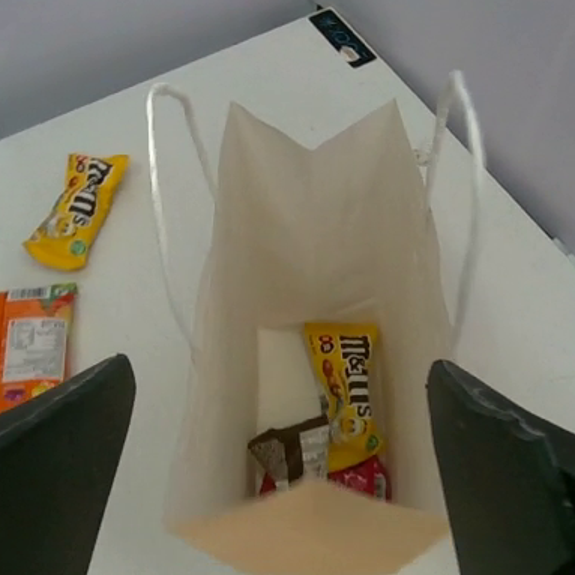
| gripper approach distance the bag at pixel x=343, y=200 | 184 mm |
| lateral correction for the bag | right 27 mm |
